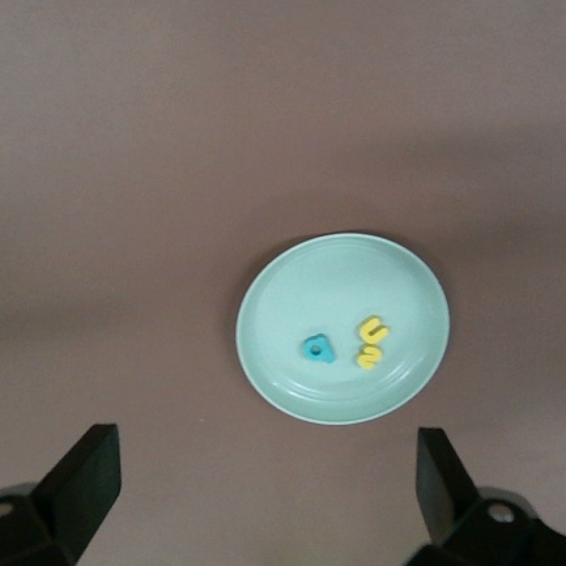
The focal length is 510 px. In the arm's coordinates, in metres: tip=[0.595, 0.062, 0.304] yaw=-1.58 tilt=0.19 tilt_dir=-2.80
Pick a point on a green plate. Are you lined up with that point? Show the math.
Green plate: at (333, 281)
Spot straight below the gripper: (267, 221)
Gap right in the image ≈ 0.061 m
Gap up in the image ≈ -0.058 m
Image right, in the arm's axes = (cos(yaw), sin(yaw)) = (cos(-1.58), sin(-1.58)) = (-0.009, -1.000)
Image up, in the arm's axes = (-sin(yaw), cos(yaw)) = (1.000, -0.009)
Move = gap right × image right + gap up × image up = 0.061 × (-0.009, -1.000) + (-0.058) × (1.000, -0.009) = (-0.059, -0.060) m
New position = tip + move = (0.595, 0.062) + (-0.059, -0.060) = (0.536, 0.002) m
Distance to move = √((-0.059)² + (-0.060)²) = 0.084 m
Lined up (within 0.02 m)? 0.084 ≥ 0.02, so no
